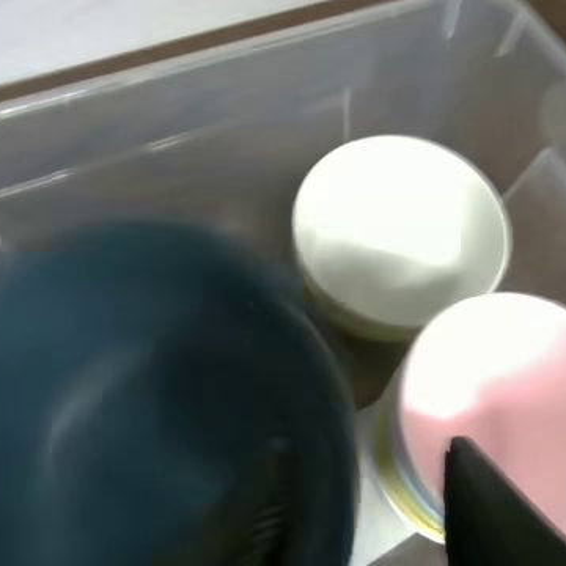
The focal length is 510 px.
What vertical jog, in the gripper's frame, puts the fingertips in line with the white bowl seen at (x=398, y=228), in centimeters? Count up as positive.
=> -2.4
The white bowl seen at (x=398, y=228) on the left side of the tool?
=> no
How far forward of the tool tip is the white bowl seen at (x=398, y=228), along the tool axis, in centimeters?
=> 19.6
